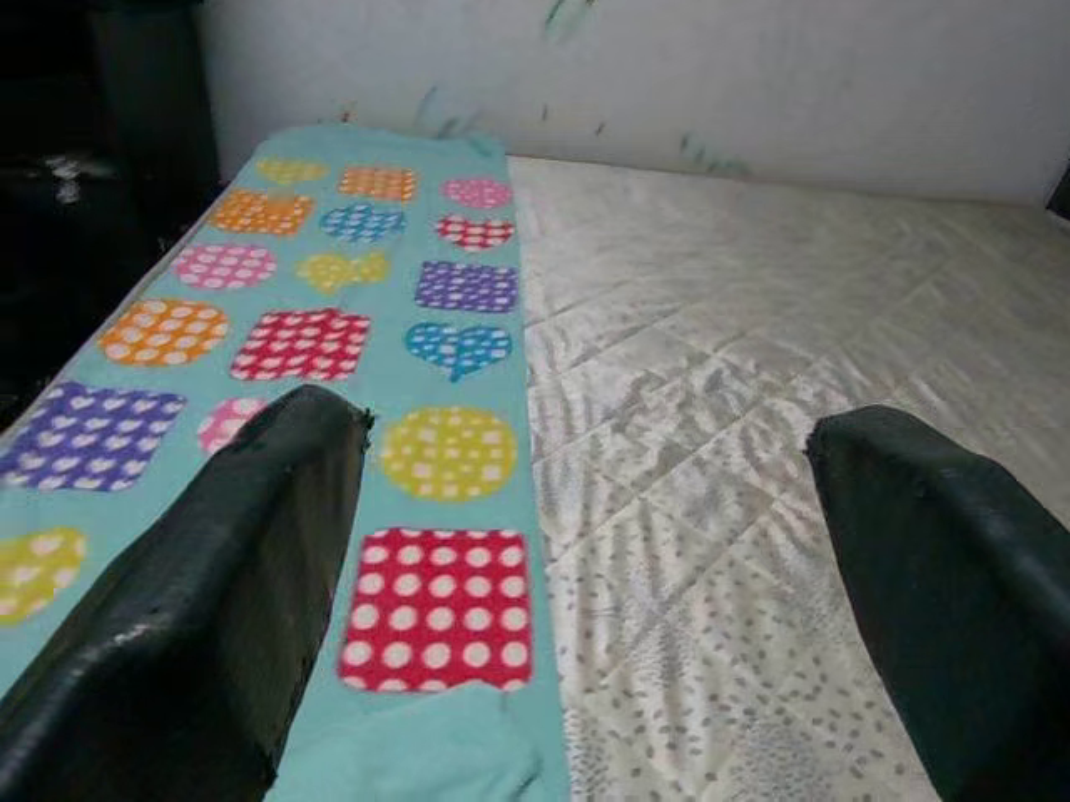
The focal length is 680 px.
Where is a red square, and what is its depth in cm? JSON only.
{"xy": [440, 614], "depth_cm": 50.4}
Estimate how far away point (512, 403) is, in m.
0.720
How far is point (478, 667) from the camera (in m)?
0.473
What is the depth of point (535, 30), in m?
1.292
